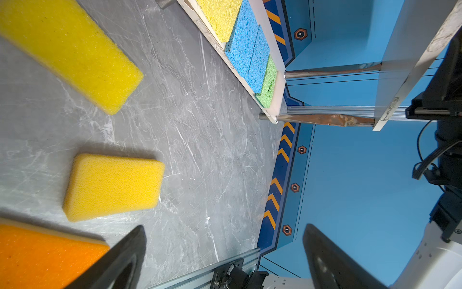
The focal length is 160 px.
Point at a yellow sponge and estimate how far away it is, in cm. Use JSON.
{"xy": [50, 28], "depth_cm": 15.8}
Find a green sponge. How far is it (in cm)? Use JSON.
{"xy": [265, 96], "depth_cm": 43.7}
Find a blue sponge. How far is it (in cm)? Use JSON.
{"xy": [255, 74], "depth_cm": 38.3}
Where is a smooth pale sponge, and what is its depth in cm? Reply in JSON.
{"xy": [114, 185], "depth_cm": 21.4}
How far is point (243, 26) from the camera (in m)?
0.319
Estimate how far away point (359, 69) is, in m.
0.483
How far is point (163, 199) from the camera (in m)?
0.310
